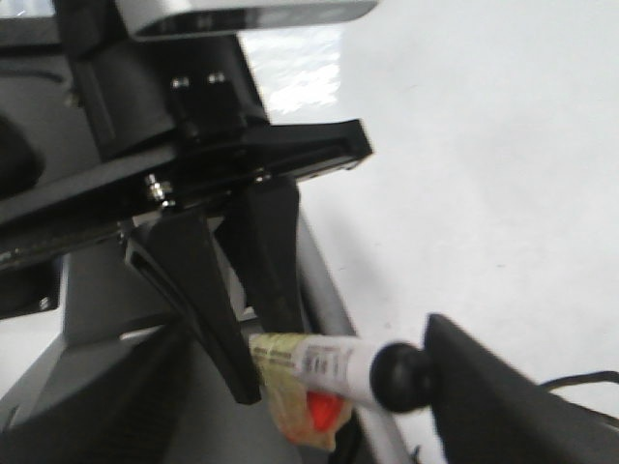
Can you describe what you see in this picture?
Black mechanical gripper parts reach over a pale surface, with a small white, yellowish and red object with a dark end near the tips.
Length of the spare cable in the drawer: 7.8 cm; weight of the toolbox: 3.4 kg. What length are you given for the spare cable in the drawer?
7.8 cm
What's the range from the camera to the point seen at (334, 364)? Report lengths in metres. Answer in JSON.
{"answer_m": 0.113}
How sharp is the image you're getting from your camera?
Soft, with blurry areas.
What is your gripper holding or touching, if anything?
It appears to be touching a small object with white, yellowish and red parts and a dark end.
